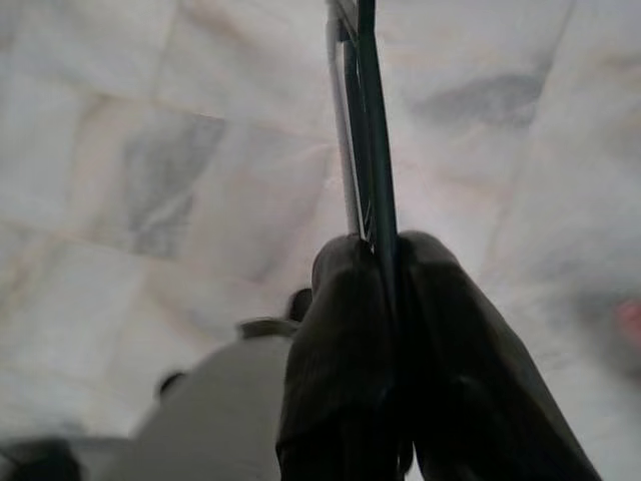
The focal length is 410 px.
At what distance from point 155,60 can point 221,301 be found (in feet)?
1.379

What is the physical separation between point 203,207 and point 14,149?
0.392 meters

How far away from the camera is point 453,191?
2.085ft

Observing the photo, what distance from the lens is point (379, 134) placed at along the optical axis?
0.079 m

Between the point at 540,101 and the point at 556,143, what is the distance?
0.230 feet

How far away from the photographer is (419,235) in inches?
3.17

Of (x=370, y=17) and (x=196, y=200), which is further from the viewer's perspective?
(x=196, y=200)

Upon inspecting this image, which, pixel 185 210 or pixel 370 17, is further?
pixel 185 210

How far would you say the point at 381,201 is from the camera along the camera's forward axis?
7.7 centimetres

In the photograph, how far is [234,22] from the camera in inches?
26.22

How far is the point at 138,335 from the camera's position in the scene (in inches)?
26.77

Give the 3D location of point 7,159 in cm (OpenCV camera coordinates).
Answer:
(-57.5, -13.8, 73.9)

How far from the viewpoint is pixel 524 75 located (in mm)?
628

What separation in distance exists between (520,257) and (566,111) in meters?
0.236

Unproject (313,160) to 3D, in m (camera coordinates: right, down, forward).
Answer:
(-0.011, -0.120, 0.651)

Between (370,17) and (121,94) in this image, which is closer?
(370,17)

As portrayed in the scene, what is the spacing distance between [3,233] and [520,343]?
0.890 m

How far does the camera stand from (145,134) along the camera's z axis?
68.3 cm

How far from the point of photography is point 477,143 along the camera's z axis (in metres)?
0.633

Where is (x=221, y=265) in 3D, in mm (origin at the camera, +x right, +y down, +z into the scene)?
(-163, 49, 665)

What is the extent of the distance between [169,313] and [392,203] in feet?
2.186
